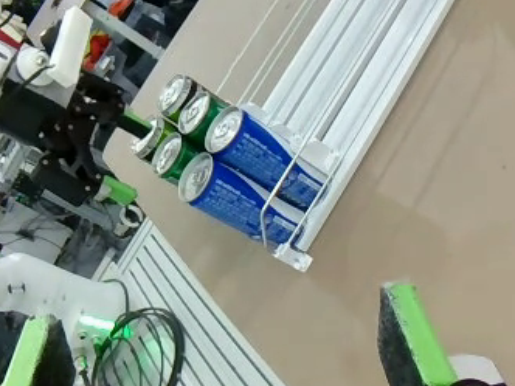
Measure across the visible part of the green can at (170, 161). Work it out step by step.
Physical span ≈ 4.6 cm
Endpoints: (159, 176), (186, 141)
Span in pixels = √((186 − 159)² + (176 − 141)²) = 44 px
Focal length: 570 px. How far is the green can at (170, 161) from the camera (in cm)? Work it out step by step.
Depth = focal length × physical span / span in pixels = 570 × 4.6 / 44 = 59.6 cm
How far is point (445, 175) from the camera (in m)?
0.508
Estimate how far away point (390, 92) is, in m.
0.571
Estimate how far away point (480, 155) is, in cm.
48.8
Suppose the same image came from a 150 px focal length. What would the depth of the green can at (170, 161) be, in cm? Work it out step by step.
Depth = focal length × physical span / span in pixels = 150 × 4.6 / 44 = 15.7 cm
